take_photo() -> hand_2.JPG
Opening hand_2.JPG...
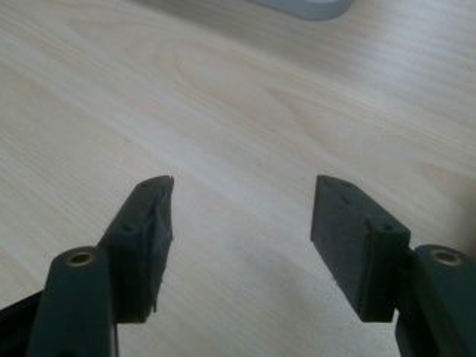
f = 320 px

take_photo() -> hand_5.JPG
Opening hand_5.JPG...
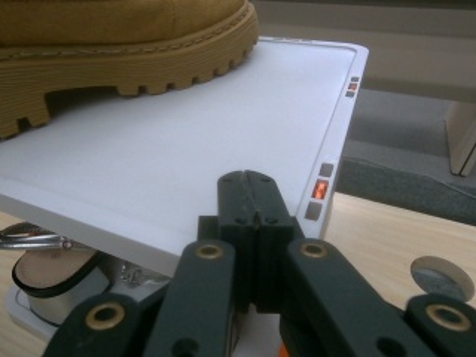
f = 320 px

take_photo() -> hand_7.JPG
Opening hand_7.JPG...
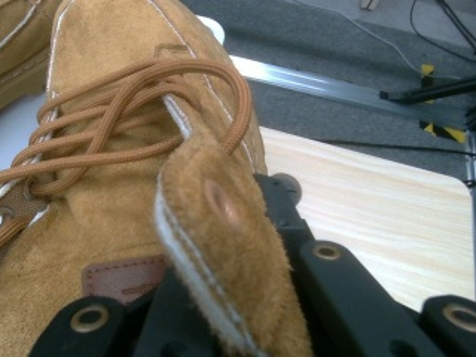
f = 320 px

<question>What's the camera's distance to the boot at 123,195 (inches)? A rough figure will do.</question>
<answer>5</answer>
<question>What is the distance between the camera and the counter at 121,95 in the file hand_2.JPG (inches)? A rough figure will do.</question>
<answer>7</answer>
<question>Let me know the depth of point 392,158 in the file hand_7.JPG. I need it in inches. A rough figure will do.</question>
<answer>49</answer>
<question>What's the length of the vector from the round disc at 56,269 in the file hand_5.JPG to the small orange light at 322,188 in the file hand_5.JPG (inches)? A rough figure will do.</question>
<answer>8</answer>
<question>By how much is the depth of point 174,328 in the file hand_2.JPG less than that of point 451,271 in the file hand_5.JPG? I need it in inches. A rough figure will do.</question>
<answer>7</answer>
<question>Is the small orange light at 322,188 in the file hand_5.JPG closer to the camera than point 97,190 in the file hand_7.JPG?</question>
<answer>Yep</answer>
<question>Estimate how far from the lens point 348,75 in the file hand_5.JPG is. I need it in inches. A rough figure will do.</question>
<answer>9</answer>
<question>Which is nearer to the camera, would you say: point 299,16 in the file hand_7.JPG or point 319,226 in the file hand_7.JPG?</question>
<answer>point 319,226 in the file hand_7.JPG</answer>
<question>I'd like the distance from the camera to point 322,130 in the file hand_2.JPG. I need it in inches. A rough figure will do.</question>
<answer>7</answer>
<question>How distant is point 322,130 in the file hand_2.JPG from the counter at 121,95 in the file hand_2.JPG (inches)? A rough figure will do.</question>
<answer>5</answer>
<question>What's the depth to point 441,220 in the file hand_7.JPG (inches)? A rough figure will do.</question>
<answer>17</answer>
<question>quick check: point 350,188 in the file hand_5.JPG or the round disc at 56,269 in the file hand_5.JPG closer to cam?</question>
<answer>round disc at 56,269 in the file hand_5.JPG</answer>
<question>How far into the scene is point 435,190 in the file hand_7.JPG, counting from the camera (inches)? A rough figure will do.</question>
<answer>18</answer>
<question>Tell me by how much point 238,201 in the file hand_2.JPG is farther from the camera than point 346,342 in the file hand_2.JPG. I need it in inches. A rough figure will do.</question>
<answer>1</answer>
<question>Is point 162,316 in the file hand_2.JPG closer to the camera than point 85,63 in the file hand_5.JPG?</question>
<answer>Yep</answer>
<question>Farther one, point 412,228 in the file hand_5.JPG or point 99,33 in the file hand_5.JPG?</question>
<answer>point 412,228 in the file hand_5.JPG</answer>
